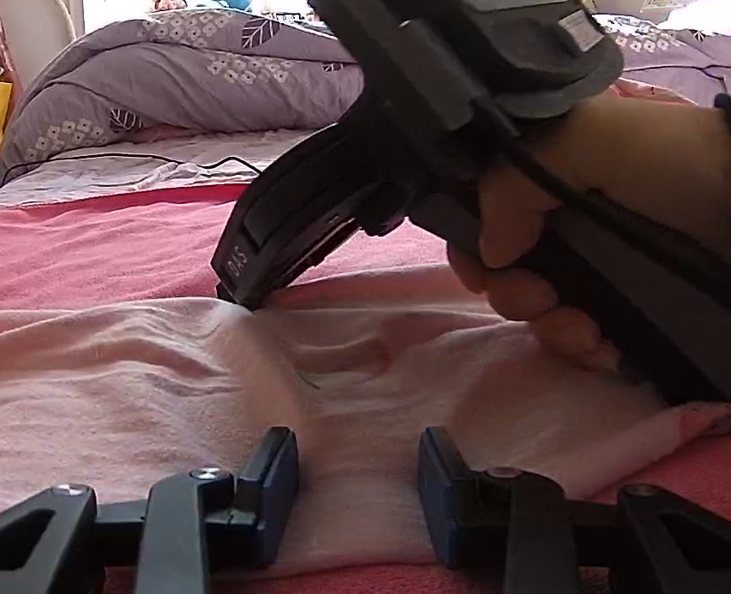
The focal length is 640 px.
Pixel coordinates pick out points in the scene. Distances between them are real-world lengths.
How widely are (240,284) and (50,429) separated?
71 millimetres

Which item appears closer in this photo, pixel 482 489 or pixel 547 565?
pixel 547 565

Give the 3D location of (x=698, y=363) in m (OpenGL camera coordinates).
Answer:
(0.091, -0.018, -0.158)

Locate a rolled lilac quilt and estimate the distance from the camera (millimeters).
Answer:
(185, 77), 1026 millimeters

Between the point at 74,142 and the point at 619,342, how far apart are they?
1.031 meters

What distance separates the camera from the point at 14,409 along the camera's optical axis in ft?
0.527

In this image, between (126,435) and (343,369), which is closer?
(126,435)

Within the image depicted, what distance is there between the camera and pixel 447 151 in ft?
0.417

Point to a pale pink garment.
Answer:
(32, 393)

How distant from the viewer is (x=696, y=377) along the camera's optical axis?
161mm

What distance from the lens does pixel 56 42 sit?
222.7 centimetres

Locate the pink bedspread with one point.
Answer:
[57, 249]

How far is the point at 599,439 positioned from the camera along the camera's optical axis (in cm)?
14.9

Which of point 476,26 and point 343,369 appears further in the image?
point 343,369

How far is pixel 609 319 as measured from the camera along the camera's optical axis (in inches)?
6.69

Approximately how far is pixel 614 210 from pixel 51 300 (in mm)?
250

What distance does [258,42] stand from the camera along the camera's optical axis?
1.045 metres

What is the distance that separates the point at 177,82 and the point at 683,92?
0.928 m

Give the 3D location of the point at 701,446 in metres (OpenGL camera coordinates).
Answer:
(0.091, -0.040, -0.153)

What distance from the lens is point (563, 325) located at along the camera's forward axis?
17.7 centimetres
